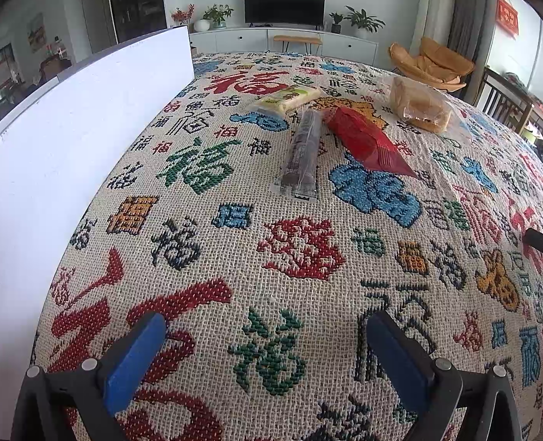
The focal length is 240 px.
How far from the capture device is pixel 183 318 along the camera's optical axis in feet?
0.341

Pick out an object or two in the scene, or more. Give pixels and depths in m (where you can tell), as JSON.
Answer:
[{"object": "woven tablecloth", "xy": [300, 249], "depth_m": 0.131}, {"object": "red packet", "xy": [368, 142], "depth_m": 0.145}, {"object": "pale green-and-white pack", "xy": [289, 97], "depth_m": 0.227}, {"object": "white box wall", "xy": [49, 180]}, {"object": "dark bar", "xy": [300, 157], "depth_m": 0.160}]

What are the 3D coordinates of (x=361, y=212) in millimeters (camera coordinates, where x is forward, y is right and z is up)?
(149, 59, 6)

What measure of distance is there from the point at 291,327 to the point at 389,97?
0.355 m

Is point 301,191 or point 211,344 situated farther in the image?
point 301,191

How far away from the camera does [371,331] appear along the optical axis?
0.313 feet

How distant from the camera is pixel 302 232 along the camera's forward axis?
0.453ft

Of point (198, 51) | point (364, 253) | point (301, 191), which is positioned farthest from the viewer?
point (198, 51)

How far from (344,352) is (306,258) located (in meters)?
0.054

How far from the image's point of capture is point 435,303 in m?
0.108

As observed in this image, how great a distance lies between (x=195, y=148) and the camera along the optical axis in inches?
7.54

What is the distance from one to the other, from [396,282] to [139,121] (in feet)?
0.879

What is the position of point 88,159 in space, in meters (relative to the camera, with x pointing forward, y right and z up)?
(0.146, -0.145, 0.054)

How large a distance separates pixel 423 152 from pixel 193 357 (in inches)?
10.37

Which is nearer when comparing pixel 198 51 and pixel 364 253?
pixel 364 253

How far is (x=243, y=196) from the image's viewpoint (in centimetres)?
15.3

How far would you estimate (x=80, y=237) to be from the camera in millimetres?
133

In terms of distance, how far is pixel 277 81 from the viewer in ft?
1.001
